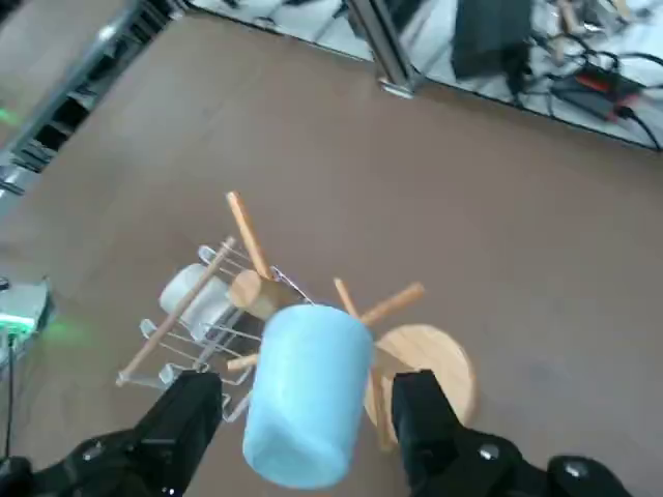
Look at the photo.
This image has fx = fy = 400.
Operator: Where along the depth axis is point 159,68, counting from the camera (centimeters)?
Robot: Depth: 139.3 cm.
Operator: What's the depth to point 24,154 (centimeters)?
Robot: It's about 232.5 cm away.
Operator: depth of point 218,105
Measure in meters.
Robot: It's roughly 1.075 m from the lens.
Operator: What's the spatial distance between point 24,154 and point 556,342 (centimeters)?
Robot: Roughly 287.1 cm in a straight line.
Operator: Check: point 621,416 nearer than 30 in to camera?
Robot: yes
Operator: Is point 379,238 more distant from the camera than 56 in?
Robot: no
